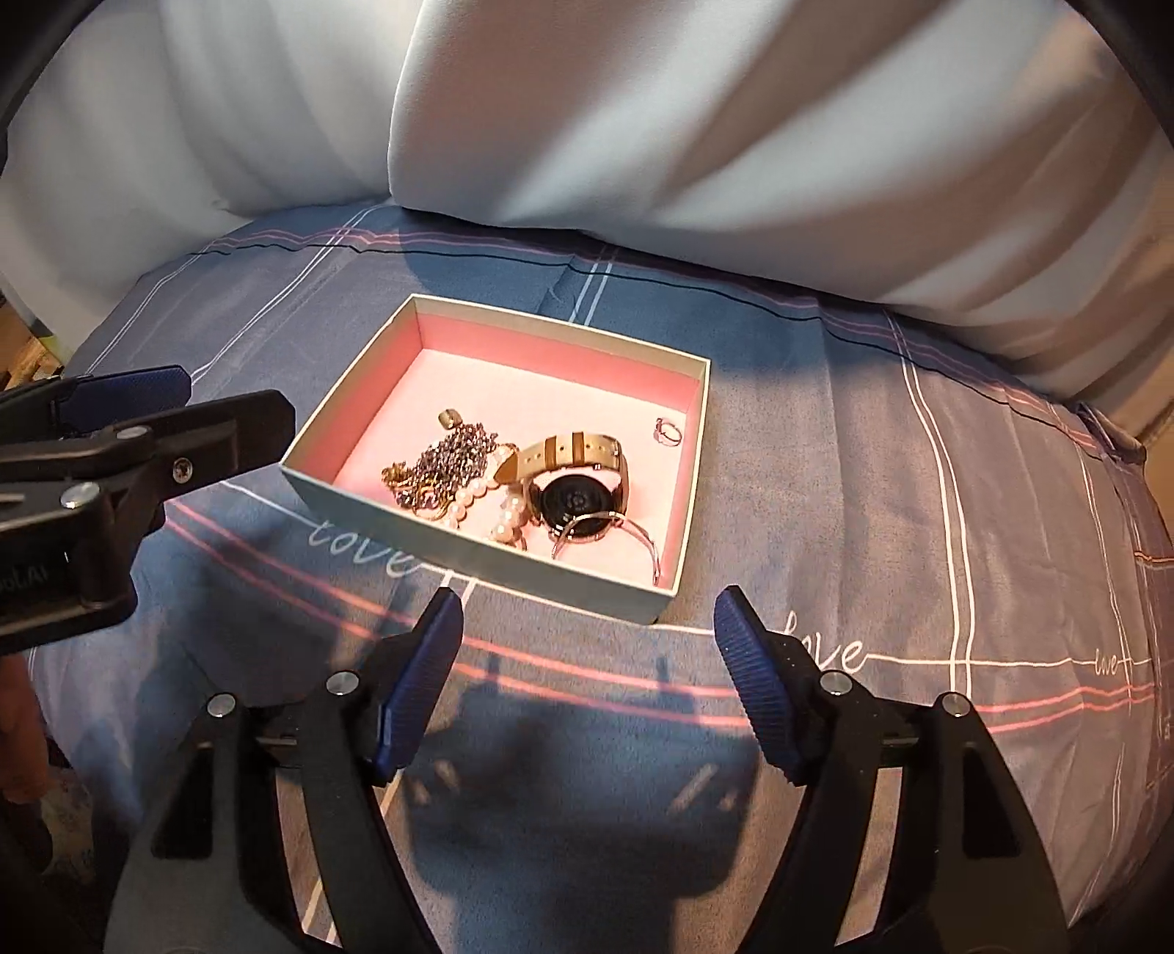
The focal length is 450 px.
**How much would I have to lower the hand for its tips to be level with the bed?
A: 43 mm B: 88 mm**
B

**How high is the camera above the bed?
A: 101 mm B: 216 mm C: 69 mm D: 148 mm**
B

